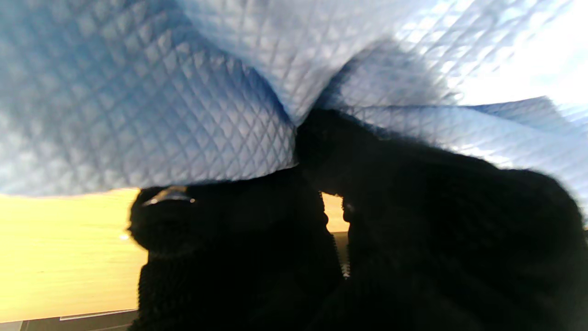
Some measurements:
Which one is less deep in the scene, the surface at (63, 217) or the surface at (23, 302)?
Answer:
the surface at (63, 217)
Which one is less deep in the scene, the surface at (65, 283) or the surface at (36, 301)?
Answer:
the surface at (65, 283)
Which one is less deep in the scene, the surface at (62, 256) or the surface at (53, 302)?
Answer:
the surface at (62, 256)
